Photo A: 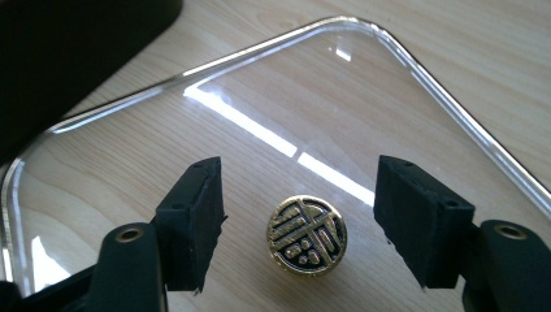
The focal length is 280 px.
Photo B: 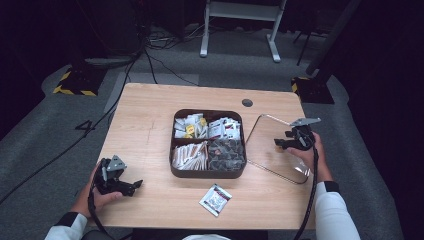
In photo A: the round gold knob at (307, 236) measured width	3 cm
